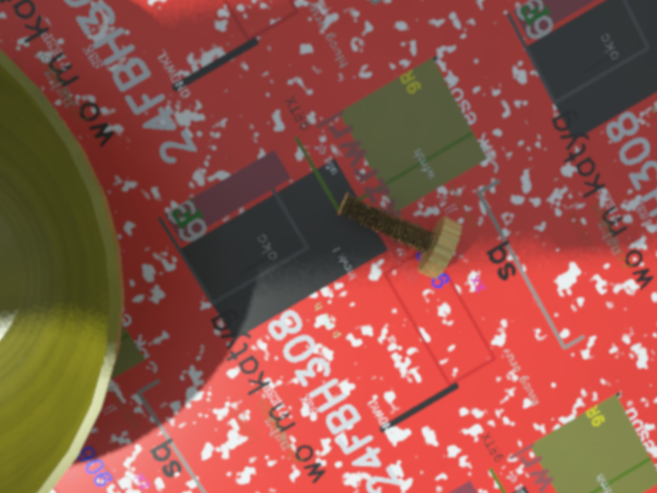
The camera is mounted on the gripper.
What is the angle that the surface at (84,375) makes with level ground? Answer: About 54°.
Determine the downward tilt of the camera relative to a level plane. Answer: About 87°.
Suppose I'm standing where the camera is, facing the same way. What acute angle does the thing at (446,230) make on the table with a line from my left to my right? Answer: About 24°.
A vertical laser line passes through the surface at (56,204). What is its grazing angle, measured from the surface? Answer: About 53°.
